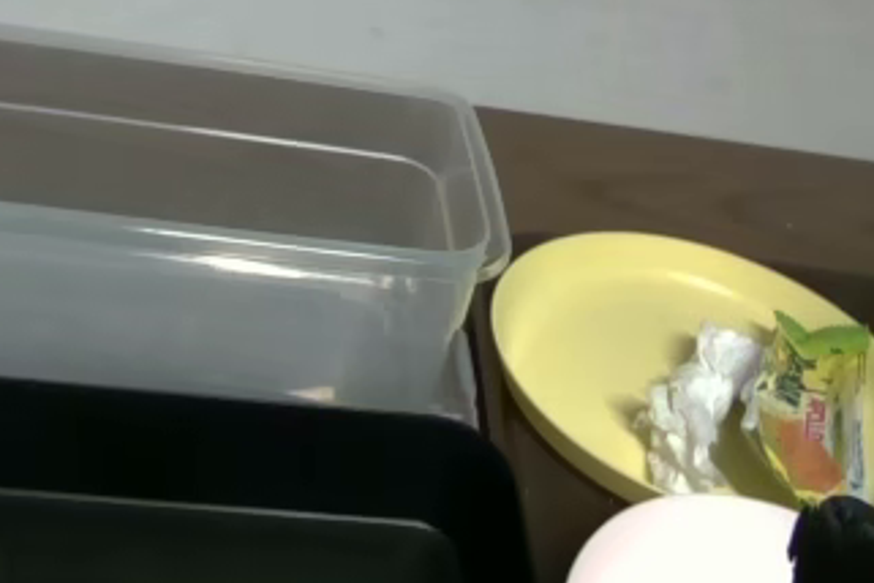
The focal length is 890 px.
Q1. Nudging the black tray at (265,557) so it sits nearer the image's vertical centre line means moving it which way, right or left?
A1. right

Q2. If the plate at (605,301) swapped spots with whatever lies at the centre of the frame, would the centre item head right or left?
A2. right

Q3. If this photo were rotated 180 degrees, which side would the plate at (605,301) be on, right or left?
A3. left

